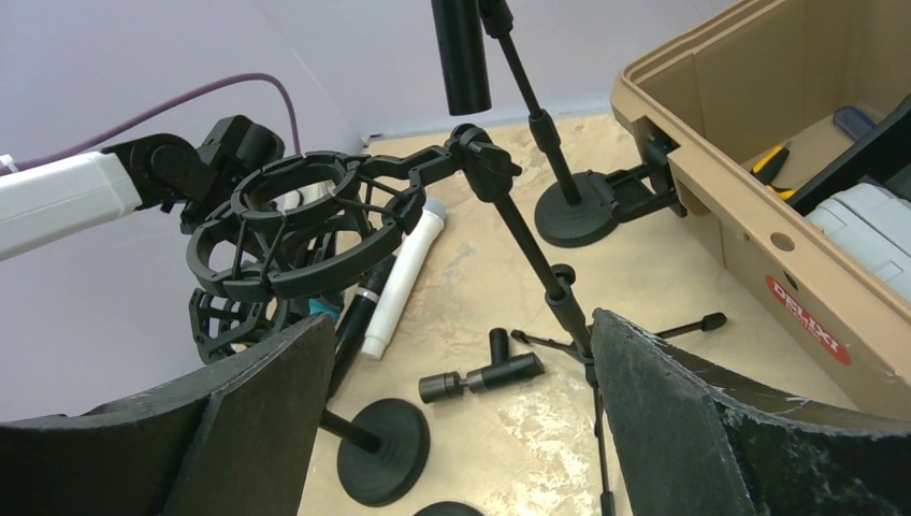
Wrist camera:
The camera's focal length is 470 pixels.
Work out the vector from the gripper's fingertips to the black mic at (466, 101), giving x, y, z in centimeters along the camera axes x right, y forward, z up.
(0.4, 21.9, 15.4)
